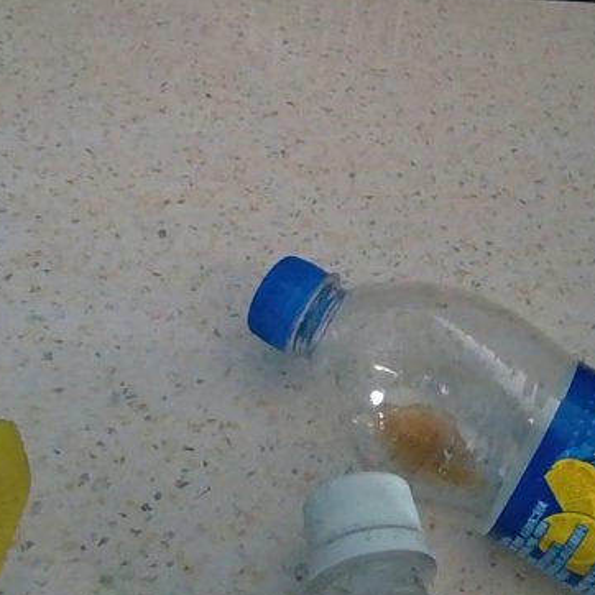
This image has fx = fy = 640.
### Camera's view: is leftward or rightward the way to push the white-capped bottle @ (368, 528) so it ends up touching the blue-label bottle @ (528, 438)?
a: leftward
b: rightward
b

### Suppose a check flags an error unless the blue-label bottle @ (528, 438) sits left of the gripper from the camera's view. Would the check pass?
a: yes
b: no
b

